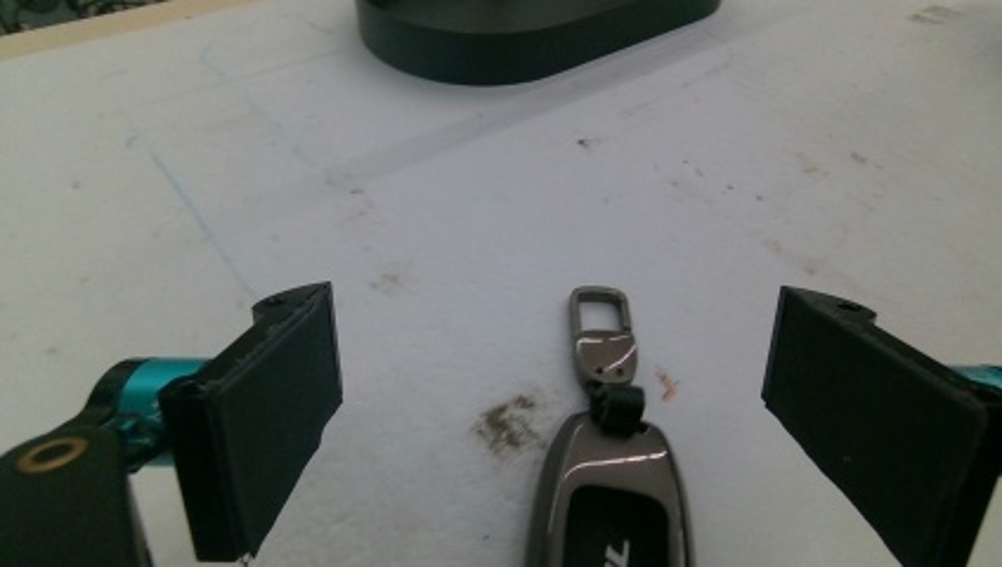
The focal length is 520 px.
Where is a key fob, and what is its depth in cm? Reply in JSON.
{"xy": [610, 518], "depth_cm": 13.5}
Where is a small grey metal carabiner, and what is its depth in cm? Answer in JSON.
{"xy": [603, 346], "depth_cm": 17.7}
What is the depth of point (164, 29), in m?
0.316
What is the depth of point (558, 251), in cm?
21.4
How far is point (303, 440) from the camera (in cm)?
8.2
